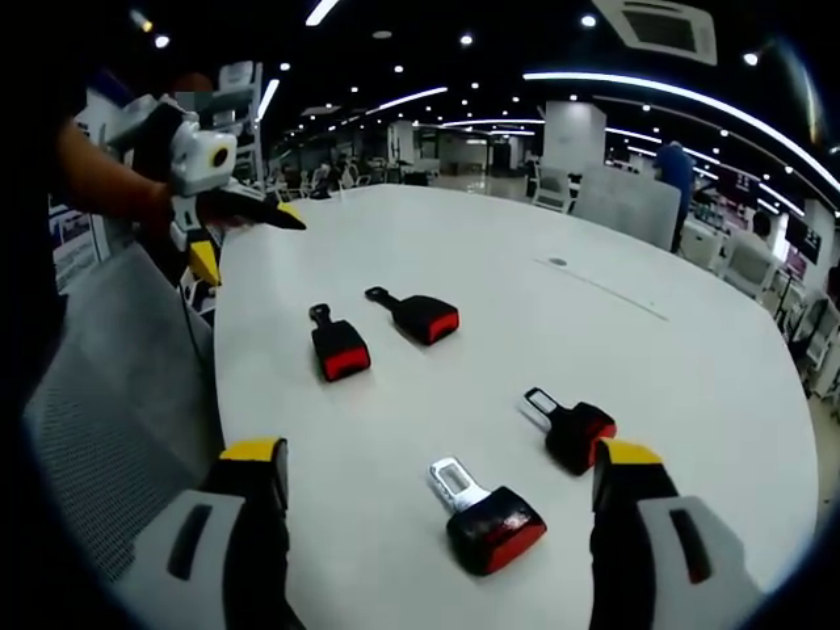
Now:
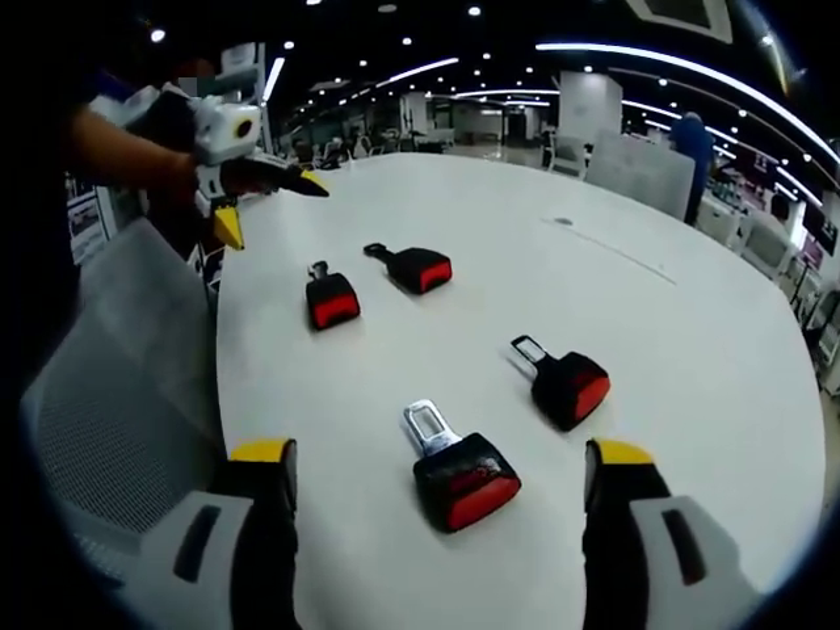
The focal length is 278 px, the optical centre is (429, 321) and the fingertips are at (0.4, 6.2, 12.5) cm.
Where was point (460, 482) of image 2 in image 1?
[496, 534]
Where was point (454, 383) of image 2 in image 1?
[474, 438]
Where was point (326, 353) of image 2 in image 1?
[339, 409]
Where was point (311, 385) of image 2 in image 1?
[329, 442]
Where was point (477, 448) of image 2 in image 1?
[506, 500]
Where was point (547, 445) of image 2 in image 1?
[564, 490]
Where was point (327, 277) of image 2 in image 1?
[332, 324]
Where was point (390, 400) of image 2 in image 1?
[413, 459]
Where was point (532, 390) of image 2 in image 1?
[546, 440]
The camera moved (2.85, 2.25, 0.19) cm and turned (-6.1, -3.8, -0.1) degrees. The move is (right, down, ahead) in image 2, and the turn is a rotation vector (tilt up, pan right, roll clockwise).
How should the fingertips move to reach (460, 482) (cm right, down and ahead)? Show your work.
In image 1: (496, 534)
Lens distortion: too large to triangulate
Depth by eye ~ 12.2 cm
Right of the camera ~ 1.6 cm
Down from the camera ~ 8.1 cm
From the fingertips = (right, down, depth) - fingertips = (1.6, 8.1, 12.2) - (0.4, 6.2, 12.5) = (1.2, 1.9, -0.3) cm
If I closed now, would that point be between the fingertips? no
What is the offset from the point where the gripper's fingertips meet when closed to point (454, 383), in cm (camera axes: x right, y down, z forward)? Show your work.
In image 1: (474, 438)
Lens distortion: small
Corrected for the turn = (474, 438) rotated by (6.1, 3.8, 0.1) degrees = (491, 406)
Parallax in x = 491 - 454 = 37 px
Pixels from centre = 491 - 429 = 62 px
Depth = (focal length * move right - pixels from centre * move ahead) / parallax = (278 * 2.85 - 62 * 0.19) / 37 = (792.3 - 11.78) / 37 = 780.52 / 37 = 21.1 cm
Right of the camera = (x - centre x) * depth / focal length = (454 - 429) * 21.1 / 278 = 1.9 cm
Down from the camera = (y - centre y) * depth / focal length = (383 - 321) * 21.1 / 278 = 4.7 cm
From the fingertips = (right, down, depth) - fingertips = (1.9, 4.7, 21.1) - (0.4, 6.2, 12.5) = (1.5, -1.5, 8.6) cm
If I closed now, would that point be between the fingertips? no
